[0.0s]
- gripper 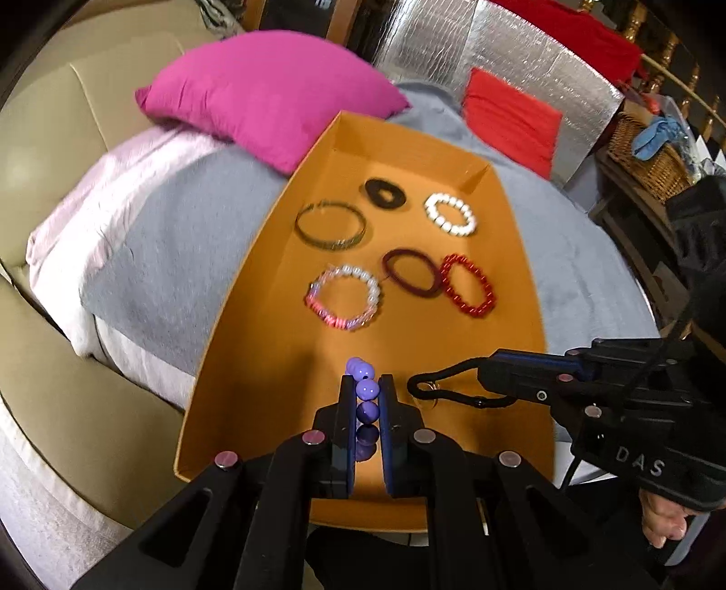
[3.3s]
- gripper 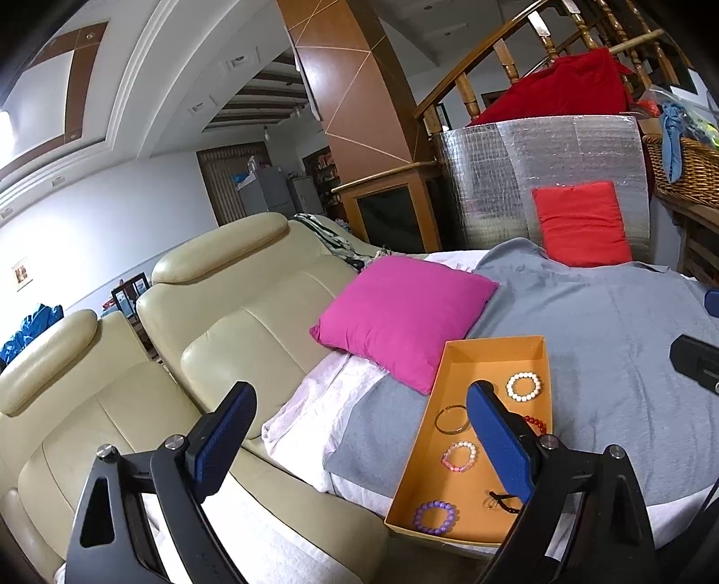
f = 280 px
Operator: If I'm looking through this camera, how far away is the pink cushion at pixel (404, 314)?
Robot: About 0.597 metres.
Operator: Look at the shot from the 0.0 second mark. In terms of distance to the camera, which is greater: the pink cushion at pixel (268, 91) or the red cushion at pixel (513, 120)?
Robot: The red cushion, it's more distant.
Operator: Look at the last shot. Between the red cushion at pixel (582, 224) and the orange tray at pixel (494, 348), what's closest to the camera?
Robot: I'd say the orange tray.
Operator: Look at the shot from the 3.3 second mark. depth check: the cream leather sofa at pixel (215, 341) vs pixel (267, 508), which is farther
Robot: I think the cream leather sofa at pixel (215, 341).
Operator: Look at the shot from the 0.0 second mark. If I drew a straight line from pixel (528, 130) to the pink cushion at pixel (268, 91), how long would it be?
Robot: Estimated: 0.947 metres.
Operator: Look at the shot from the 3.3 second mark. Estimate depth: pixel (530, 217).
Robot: About 1.022 metres.
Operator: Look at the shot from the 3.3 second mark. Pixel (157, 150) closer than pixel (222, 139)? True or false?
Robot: true
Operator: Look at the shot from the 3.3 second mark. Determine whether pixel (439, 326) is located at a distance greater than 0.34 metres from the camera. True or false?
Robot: true
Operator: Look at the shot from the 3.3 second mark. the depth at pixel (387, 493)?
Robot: The depth is 0.361 metres.
